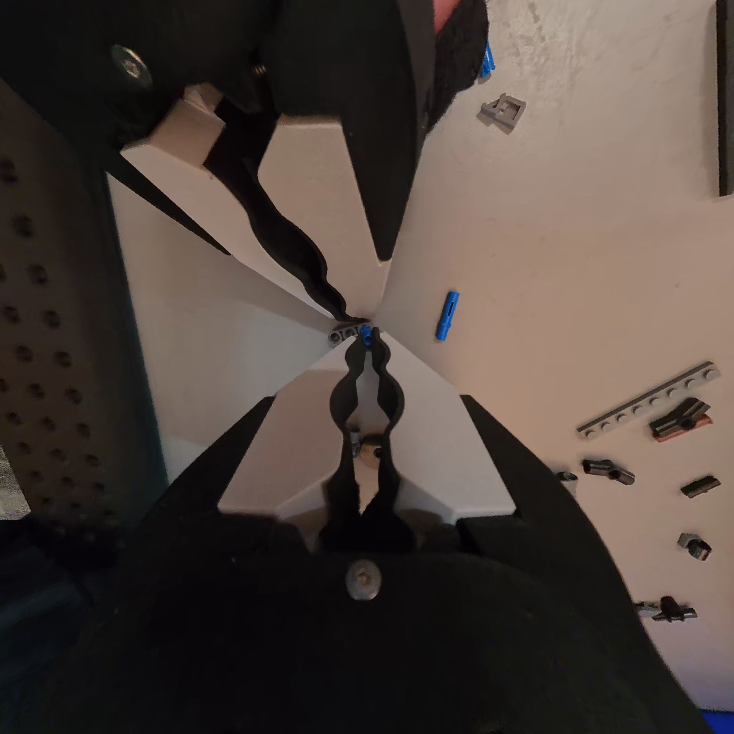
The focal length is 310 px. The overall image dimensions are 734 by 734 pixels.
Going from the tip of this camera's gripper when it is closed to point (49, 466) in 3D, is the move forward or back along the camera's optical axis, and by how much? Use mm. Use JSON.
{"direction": "forward", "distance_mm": 41}

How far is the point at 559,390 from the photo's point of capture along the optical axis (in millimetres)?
160

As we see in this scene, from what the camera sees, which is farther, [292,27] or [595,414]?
[595,414]

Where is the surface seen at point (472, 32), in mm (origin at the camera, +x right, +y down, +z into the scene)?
(23, -74, 68)

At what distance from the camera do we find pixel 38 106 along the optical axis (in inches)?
2.65

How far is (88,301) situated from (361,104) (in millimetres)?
175

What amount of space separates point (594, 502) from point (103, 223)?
0.999 ft

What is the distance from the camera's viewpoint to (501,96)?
11.9cm

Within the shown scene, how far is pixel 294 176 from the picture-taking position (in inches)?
2.71

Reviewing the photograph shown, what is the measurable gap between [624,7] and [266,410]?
0.186 metres

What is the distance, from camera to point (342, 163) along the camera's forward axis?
0.207 feet

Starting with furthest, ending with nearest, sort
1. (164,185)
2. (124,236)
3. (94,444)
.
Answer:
(94,444), (124,236), (164,185)

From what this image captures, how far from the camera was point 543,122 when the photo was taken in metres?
0.123

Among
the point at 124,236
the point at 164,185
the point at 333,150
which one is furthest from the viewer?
the point at 124,236

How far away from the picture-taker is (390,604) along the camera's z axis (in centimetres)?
4.7

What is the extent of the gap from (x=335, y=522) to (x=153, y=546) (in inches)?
5.19

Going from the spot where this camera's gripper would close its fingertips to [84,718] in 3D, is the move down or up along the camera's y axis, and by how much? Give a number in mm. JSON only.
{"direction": "down", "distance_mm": 57}

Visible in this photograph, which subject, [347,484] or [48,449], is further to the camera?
[48,449]

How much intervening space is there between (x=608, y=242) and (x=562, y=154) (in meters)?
0.043

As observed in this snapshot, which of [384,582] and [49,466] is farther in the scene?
[49,466]

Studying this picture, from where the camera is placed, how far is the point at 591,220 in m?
0.133

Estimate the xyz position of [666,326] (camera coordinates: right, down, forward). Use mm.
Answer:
(139, -19, 144)

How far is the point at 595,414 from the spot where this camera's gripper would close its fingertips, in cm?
12.7

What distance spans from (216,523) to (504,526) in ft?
0.187

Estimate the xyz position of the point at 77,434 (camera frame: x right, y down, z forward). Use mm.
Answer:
(-171, 40, 181)

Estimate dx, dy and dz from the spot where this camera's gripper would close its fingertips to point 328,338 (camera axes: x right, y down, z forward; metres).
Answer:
(-0.021, 0.000, 0.010)

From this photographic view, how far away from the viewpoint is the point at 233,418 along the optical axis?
0.190 m
